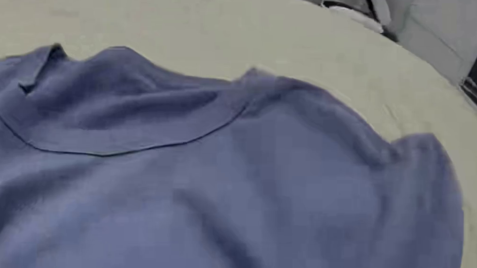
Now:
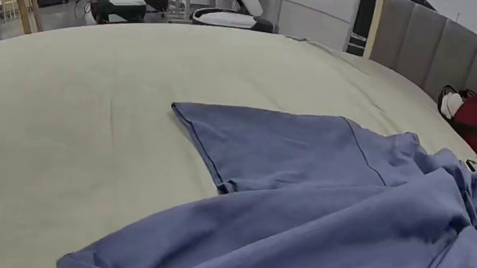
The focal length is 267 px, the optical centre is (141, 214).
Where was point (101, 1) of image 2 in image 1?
out of view
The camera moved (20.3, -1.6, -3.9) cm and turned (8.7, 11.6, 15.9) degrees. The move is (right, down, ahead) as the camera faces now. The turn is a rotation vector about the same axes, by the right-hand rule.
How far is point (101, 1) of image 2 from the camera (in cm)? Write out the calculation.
Match in image 1: out of view, so can't triangulate
Estimated depth: about 258.2 cm
